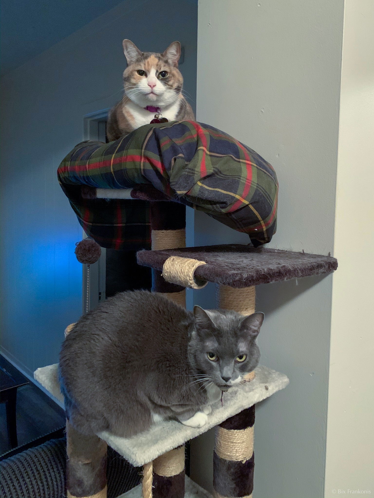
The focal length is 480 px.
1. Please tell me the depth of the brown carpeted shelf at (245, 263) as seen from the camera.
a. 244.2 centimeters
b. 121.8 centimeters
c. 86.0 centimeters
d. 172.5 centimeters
c
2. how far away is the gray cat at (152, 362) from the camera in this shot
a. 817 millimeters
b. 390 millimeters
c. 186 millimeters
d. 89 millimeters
a
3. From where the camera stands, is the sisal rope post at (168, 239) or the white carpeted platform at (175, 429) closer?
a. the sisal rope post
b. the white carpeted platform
b
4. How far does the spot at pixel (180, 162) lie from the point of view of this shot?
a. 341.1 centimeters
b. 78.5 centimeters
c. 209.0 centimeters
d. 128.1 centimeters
b
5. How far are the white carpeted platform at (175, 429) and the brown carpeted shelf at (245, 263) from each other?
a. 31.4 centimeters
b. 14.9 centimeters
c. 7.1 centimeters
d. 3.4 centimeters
a
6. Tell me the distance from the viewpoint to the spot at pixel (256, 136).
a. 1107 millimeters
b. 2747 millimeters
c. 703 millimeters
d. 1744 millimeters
a
